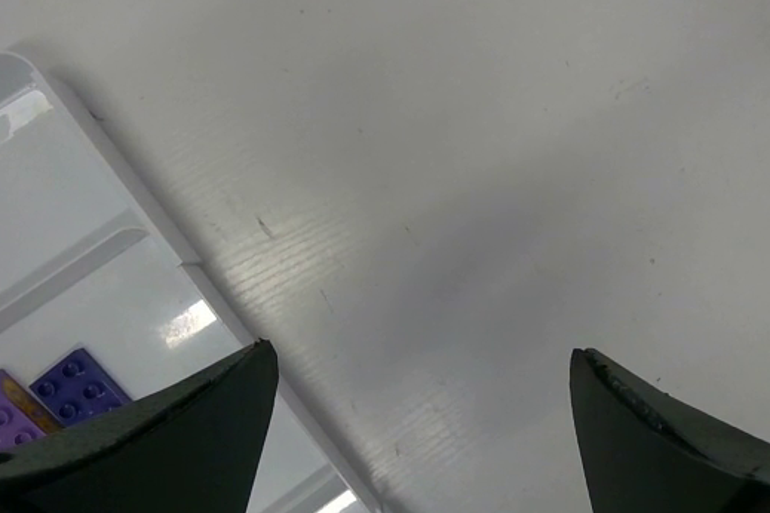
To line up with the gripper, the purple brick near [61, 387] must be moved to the right in this image.
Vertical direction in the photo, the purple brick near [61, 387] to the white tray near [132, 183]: up.
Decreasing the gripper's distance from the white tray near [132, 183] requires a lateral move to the left.
